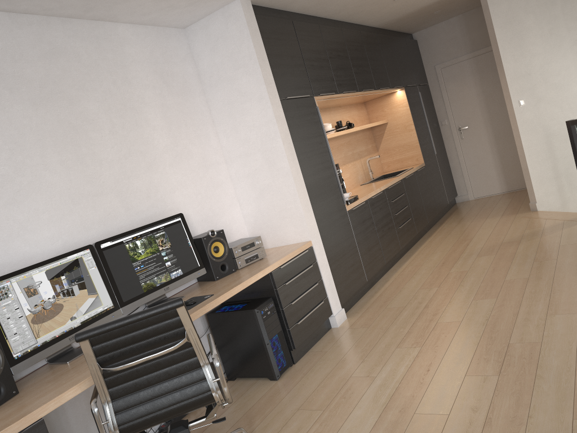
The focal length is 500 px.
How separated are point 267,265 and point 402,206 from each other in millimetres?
2739

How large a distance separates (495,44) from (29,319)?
5.45 meters

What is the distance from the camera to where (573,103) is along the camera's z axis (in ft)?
19.4

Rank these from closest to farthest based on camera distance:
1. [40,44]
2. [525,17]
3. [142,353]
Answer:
[142,353], [40,44], [525,17]

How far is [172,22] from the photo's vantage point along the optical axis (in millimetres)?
3890

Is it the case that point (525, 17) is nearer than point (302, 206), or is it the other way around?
point (302, 206)

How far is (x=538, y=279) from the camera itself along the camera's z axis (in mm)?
3817

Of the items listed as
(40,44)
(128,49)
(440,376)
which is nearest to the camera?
(440,376)

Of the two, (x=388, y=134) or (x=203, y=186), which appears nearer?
(x=203, y=186)

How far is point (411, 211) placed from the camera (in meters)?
6.02

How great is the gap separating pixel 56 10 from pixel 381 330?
3073mm

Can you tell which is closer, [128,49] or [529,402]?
[529,402]

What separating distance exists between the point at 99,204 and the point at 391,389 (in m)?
2.10

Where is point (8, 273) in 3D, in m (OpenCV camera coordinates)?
(-1.39, 0.28, 2.48)

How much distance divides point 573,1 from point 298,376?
5.45m

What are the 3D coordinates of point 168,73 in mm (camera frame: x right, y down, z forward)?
(-935, -1115, 3884)

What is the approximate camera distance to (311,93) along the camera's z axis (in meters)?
4.48

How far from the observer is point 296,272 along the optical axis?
148 inches

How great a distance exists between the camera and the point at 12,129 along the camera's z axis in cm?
279

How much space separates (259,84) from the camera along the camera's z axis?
391cm

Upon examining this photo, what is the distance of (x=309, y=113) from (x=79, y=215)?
2.18 m

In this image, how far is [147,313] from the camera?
210 cm

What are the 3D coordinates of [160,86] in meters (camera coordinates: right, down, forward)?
(-0.97, -0.99, 3.79)
